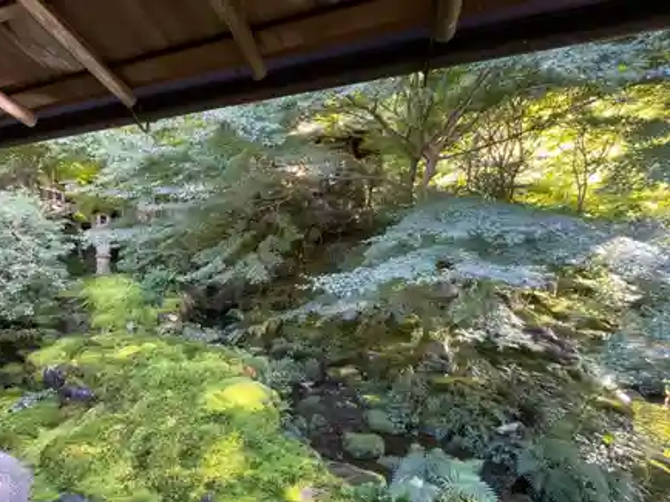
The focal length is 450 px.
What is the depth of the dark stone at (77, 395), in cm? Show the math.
Edge pixels: (58, 390), (95, 398)
True size ≈ 38.9 cm
Apparent size = √((95 - 58)² + (398 - 390)²) = 38 px
Depth = focal length · true size / apparent size = 450 · 38.9 / 38 = 460.7 cm
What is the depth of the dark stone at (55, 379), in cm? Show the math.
Edge pixels: (42, 378), (66, 378)
True size ≈ 26.0 cm
Apparent size = 66 - 42 = 24 px
Depth = focal length · true size / apparent size = 450 · 26.0 / 24 = 487.5 cm
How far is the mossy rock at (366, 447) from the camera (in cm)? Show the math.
Edge pixels: (342, 444), (385, 447)
True size ≈ 35.6 cm
Apparent size = √((385 - 342)² + (447 - 444)²) = 43 px
Depth = focal length · true size / apparent size = 450 · 35.6 / 43 = 372.6 cm
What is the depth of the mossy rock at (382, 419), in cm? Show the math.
Edge pixels: (365, 415), (404, 430)
True size ≈ 39.1 cm
Apparent size = √((404 - 365)² + (430 - 415)²) = 42 px
Depth = focal length · true size / apparent size = 450 · 39.1 / 42 = 418.9 cm
